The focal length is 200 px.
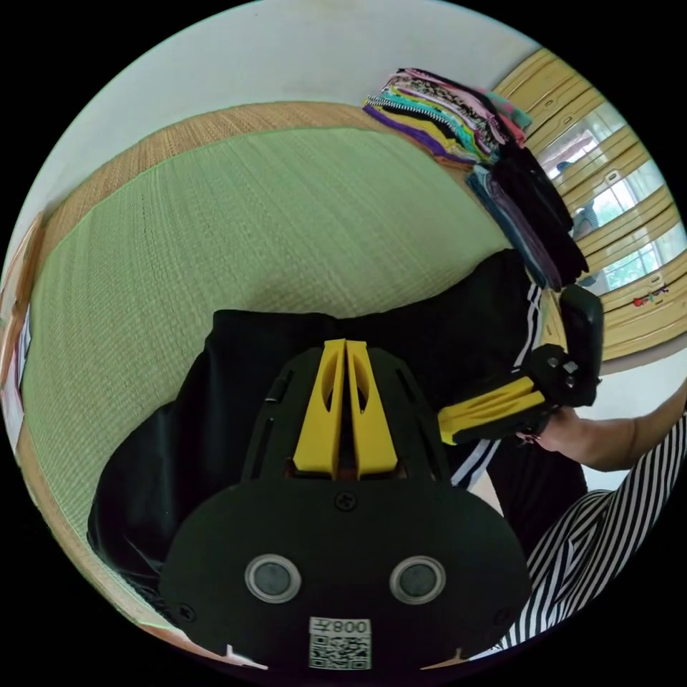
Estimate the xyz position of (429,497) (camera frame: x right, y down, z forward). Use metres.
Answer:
(0.024, 0.042, 0.046)

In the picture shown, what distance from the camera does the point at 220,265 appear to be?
0.539ft

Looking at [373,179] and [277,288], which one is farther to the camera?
[373,179]

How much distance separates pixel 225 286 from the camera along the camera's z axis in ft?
0.54

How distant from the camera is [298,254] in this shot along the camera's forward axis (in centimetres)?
19.2

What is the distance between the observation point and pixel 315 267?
195 mm

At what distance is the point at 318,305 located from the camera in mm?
188

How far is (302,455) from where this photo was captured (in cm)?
6.3

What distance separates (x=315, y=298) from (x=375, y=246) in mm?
107

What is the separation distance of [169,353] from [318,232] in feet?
0.65

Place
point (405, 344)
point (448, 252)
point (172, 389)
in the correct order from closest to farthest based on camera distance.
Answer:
point (172, 389)
point (405, 344)
point (448, 252)

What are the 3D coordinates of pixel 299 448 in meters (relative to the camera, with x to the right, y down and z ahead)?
(-0.017, 0.035, 0.066)

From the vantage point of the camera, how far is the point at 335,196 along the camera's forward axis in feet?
0.74

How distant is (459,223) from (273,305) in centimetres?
38.0

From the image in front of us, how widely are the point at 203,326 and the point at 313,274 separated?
116mm

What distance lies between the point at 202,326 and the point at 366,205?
0.25 metres

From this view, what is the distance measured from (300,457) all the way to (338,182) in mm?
329

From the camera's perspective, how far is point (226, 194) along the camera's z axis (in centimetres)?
17.8

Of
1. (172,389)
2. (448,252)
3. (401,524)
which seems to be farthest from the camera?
(448,252)

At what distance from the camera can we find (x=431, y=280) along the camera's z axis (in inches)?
9.61

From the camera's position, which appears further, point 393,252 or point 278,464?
point 393,252

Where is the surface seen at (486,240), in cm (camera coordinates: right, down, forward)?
(31.0, -24.1, 34.0)

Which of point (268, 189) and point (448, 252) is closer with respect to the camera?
point (268, 189)
